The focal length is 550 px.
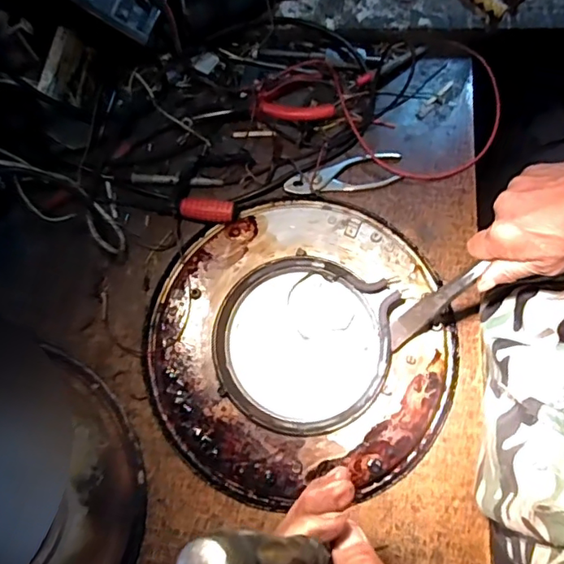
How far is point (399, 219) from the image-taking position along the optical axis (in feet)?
1.91

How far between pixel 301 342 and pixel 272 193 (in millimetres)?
162

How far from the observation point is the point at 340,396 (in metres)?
0.52

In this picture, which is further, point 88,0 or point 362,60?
point 362,60

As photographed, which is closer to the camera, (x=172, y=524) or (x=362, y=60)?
(x=172, y=524)

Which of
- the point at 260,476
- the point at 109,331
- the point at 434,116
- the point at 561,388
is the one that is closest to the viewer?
the point at 561,388

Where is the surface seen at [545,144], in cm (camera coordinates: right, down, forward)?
(56.5, -29.5, 117.5)

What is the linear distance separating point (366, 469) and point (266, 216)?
0.855 feet

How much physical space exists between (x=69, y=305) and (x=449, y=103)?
18.19 inches

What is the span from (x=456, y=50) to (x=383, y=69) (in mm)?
98

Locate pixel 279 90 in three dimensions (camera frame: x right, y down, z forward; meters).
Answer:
(-0.003, -0.207, 0.592)

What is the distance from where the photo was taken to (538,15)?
592 millimetres

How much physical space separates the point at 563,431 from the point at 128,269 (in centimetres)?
41.4

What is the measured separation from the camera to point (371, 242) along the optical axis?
1.802 ft

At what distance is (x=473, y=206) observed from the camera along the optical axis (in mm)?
581

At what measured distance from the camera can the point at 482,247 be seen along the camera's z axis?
45.6 centimetres

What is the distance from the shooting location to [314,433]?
1.664ft

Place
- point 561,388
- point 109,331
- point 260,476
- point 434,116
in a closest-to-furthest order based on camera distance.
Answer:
point 561,388
point 260,476
point 109,331
point 434,116

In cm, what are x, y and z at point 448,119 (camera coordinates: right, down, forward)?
(18.3, -17.9, 60.5)

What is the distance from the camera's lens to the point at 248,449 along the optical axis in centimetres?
50.6

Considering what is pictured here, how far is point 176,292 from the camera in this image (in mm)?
536

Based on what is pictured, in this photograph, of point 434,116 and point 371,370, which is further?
point 434,116

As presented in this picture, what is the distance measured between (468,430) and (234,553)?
0.41 m
